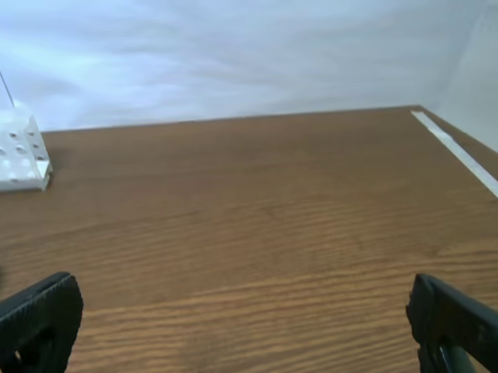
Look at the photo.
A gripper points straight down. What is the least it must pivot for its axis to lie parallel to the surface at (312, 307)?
90°
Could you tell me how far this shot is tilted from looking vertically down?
54°
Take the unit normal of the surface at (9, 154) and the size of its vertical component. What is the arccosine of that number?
88°
